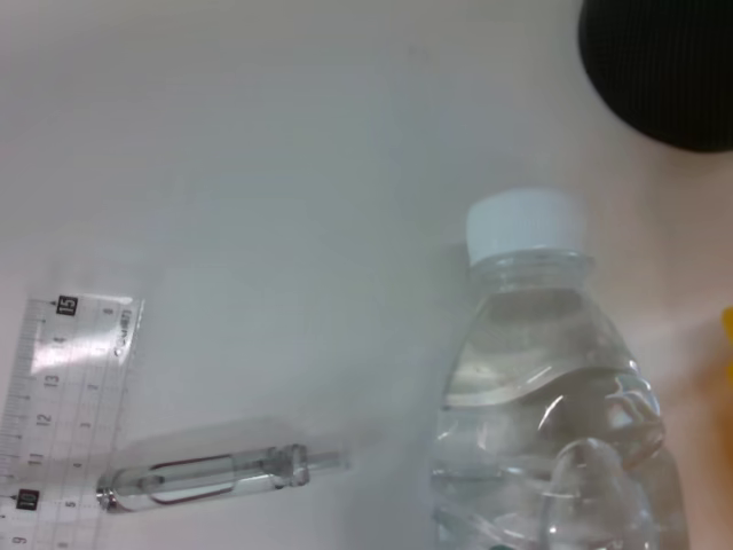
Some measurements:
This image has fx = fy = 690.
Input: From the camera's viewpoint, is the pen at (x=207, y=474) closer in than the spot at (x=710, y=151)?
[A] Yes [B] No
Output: A
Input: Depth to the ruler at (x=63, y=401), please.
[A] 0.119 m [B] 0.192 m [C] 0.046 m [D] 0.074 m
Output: B
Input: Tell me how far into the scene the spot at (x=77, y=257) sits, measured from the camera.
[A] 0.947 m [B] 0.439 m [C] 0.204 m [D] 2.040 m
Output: C
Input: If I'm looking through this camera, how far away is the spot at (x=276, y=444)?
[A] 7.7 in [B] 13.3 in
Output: A
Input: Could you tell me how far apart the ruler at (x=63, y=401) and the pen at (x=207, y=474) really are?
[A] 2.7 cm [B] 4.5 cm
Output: B
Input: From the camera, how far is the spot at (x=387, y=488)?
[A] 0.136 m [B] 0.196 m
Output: B
